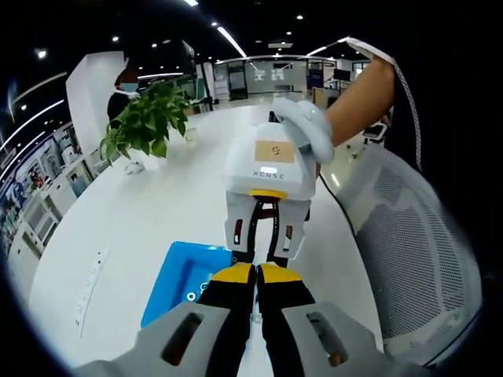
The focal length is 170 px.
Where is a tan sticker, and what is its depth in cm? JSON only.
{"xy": [268, 151], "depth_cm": 10.7}
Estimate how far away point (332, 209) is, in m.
0.342
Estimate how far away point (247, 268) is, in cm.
10.9
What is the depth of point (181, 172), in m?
0.549
